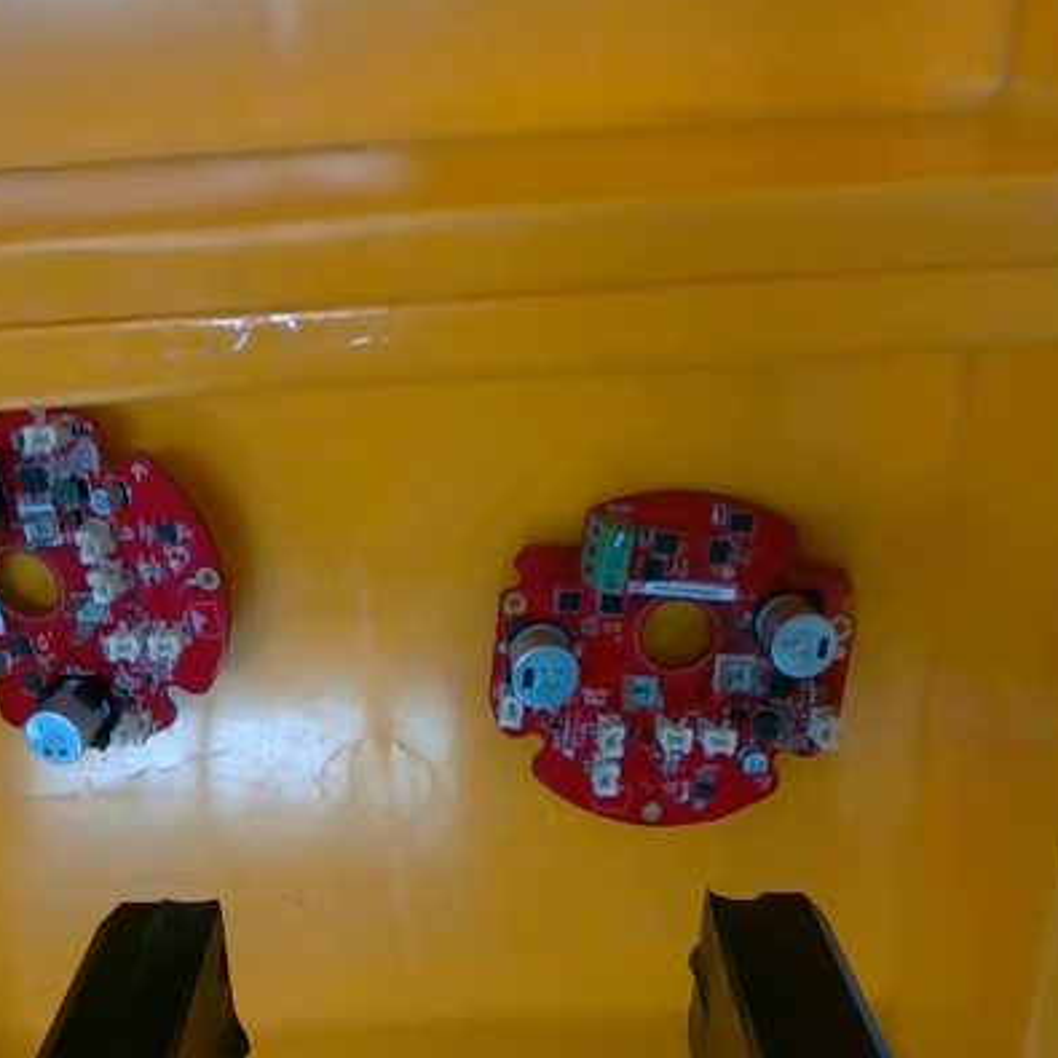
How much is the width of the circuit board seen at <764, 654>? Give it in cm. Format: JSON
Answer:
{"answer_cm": 9.1}
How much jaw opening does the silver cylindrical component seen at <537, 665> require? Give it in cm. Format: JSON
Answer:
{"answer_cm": 1.6}
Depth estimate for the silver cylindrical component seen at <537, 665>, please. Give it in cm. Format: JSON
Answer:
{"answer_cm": 24.9}
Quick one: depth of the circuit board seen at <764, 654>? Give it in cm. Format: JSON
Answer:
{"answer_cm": 26.7}
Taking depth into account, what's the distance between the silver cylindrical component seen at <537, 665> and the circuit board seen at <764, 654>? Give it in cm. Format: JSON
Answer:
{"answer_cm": 6.2}
